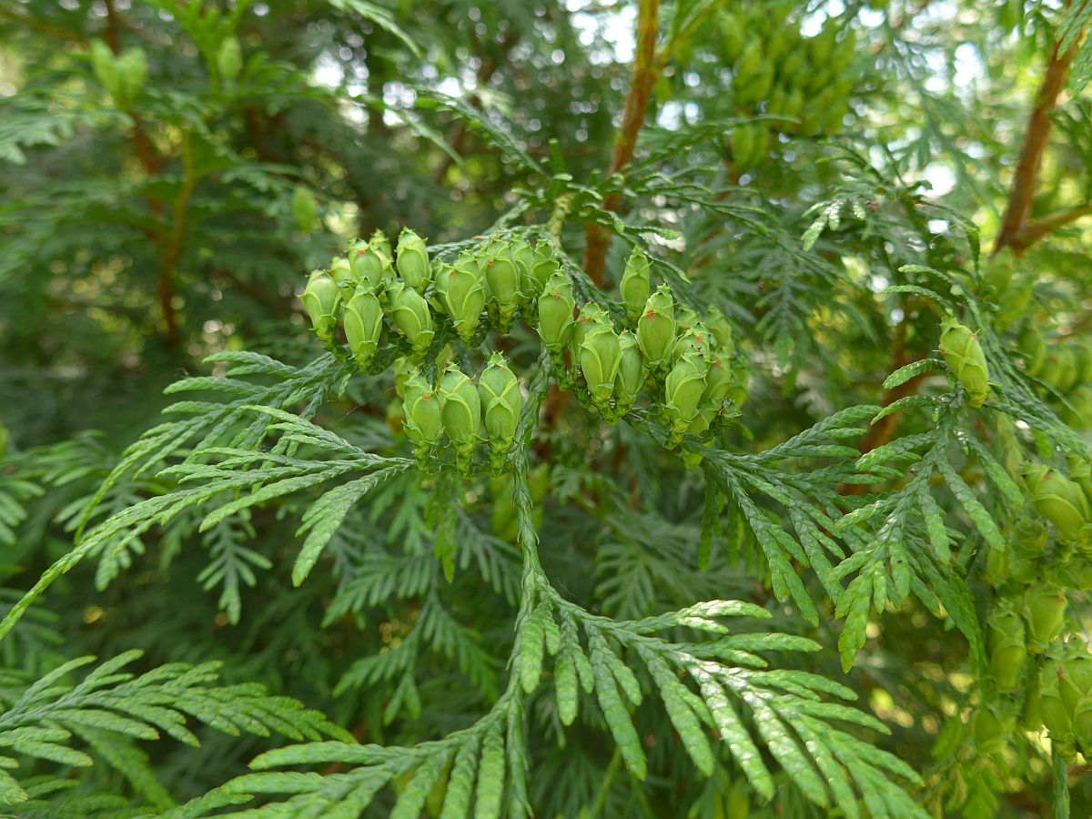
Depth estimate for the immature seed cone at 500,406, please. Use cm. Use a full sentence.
Looking through the camera, the immature seed cone at 500,406 is about 10.4 cm away.

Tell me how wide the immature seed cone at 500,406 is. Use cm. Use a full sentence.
The real width of the immature seed cone at 500,406 is roughly 0.5 cm.

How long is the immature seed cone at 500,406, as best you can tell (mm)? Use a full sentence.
In the real world, the longest dimension of the immature seed cone at 500,406 is about 13 mm.

